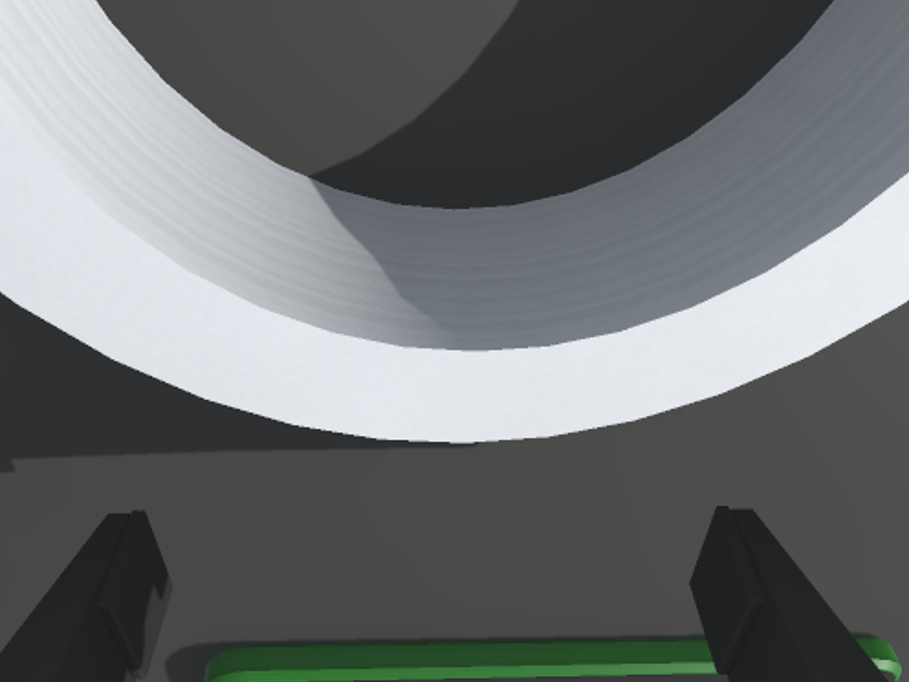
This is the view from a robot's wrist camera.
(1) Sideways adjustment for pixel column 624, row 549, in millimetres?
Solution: right: 35 mm
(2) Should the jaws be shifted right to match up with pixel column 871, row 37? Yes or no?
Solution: yes
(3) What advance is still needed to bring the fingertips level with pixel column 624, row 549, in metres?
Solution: about 0.027 m
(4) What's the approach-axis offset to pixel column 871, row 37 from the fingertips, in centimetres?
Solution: about 1.0 cm
